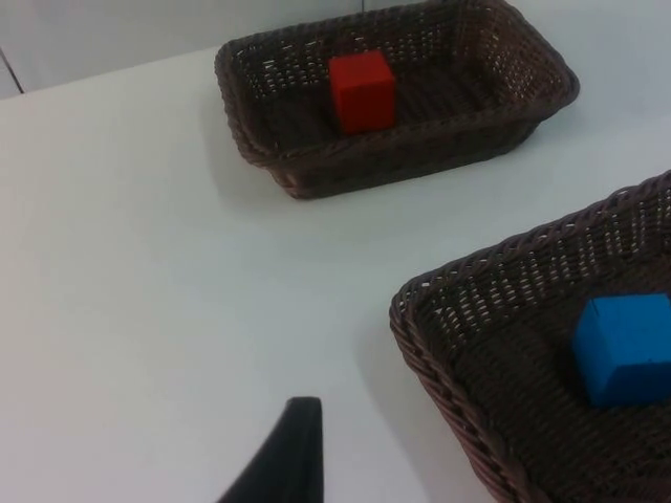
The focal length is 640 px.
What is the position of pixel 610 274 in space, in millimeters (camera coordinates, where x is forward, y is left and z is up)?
(476, -199, -8)

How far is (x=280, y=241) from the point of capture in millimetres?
537

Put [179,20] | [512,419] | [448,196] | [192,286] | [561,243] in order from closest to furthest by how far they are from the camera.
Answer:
[512,419] < [561,243] < [192,286] < [448,196] < [179,20]

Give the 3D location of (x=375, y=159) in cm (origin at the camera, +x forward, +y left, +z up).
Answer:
(53.1, -3.0, 8.6)

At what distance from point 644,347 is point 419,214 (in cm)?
22.0

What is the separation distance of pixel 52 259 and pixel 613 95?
54.2cm

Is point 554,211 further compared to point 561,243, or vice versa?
point 554,211

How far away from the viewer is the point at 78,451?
426 millimetres

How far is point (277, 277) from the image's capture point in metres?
0.512

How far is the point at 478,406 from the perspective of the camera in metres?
0.417

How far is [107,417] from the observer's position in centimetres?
44.0

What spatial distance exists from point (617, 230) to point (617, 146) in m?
0.162

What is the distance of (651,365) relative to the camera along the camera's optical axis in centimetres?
37.7

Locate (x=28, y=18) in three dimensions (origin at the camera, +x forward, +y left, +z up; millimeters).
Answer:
(643, 309, 244)

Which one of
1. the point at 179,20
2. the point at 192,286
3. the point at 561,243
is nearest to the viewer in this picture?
the point at 561,243

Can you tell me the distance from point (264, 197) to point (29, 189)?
0.719ft

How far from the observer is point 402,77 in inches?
25.69

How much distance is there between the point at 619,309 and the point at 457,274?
0.329 feet

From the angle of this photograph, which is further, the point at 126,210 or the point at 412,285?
the point at 126,210

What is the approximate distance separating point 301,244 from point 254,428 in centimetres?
16.5

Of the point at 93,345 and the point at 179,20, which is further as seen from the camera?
the point at 179,20

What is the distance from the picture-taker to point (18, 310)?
19.84 inches

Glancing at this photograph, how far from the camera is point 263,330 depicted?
47.9 cm
